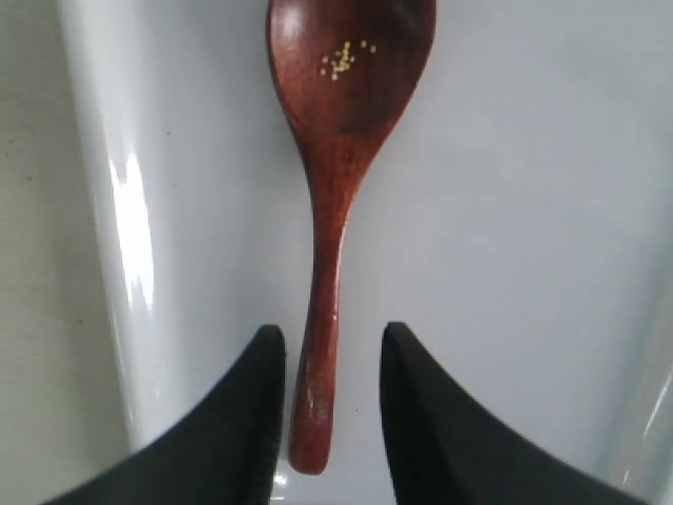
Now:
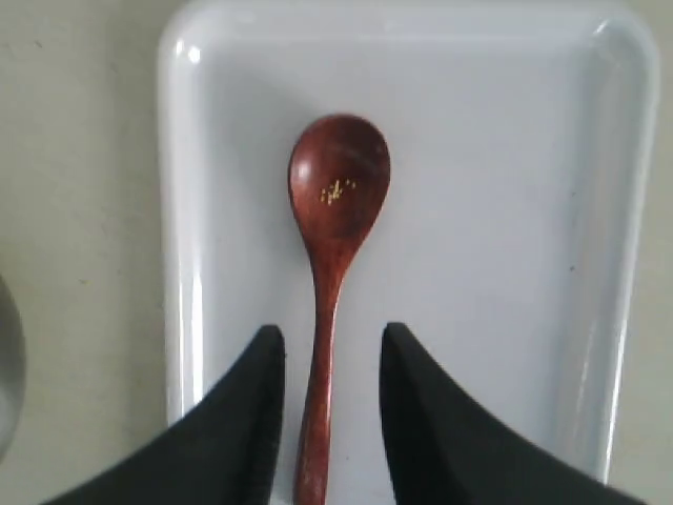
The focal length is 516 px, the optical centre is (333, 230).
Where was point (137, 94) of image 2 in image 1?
out of view
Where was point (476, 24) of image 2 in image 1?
out of view
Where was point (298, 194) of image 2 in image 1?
[283, 63]
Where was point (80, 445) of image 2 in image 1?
[17, 392]
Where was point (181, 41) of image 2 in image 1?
out of view
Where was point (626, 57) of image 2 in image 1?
out of view
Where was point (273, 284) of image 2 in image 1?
[252, 198]
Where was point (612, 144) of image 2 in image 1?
out of view
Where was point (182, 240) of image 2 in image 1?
[110, 133]
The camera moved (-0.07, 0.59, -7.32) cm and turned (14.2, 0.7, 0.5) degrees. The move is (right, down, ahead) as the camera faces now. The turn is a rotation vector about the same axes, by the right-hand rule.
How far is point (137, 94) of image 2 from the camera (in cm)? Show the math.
Match in image 1: out of view, so can't triangulate
Depth by eye ≈ 21.9 cm
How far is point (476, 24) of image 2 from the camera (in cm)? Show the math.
Match in image 1: out of view, so can't triangulate
Depth by eye ≈ 20.8 cm
